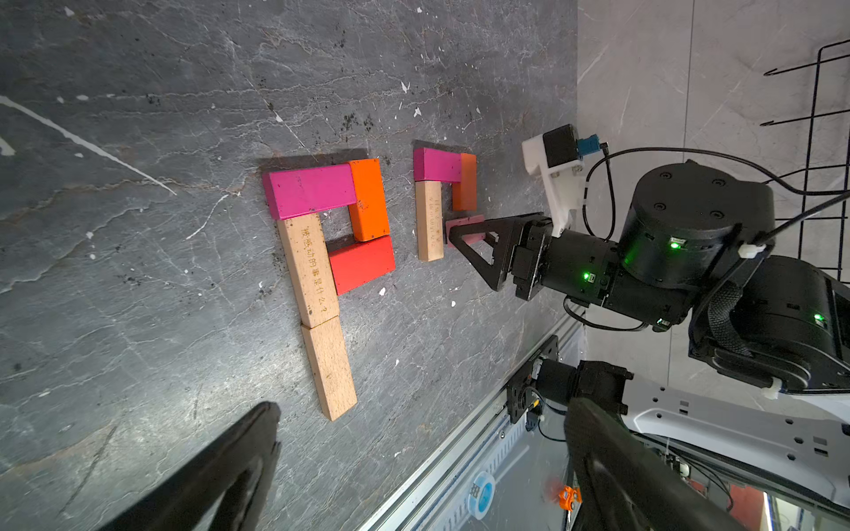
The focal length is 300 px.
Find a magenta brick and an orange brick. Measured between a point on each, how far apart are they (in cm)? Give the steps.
Magenta brick: pixel (302, 192), depth ≈ 19.7 cm
Orange brick: pixel (370, 222), depth ≈ 23.9 cm
Difference across the image ≈ 4.0 cm
Depth difference = 23.9 - 19.7 = 4.2 cm
Total distance = sqrt(difference across the image^2 + depth difference^2) = sqrt(4.0^2 + 4.2^2) = 5.8 cm
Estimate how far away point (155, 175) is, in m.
0.156
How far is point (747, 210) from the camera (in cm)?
16.6
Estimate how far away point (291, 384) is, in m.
0.216
